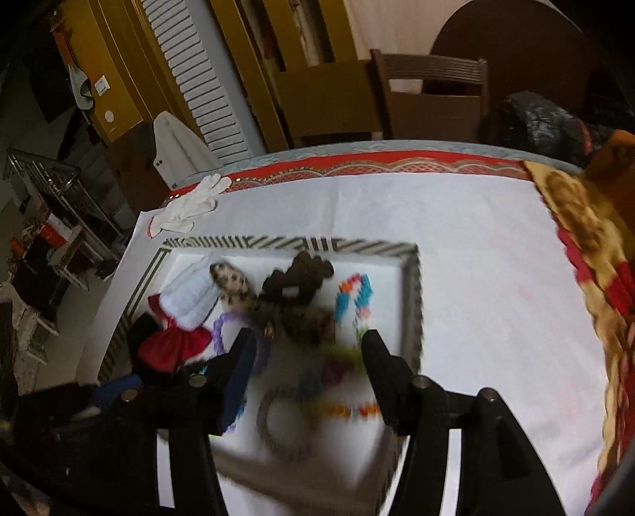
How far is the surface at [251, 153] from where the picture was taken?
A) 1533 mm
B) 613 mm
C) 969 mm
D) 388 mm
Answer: C)
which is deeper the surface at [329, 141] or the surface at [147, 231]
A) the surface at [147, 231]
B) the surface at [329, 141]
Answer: B)
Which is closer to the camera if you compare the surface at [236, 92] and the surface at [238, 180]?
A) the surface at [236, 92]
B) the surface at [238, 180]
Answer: B)
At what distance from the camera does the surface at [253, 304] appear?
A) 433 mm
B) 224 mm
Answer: B)
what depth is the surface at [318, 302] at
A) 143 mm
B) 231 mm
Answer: B)
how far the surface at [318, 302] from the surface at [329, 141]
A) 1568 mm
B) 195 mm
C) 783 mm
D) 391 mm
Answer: C)
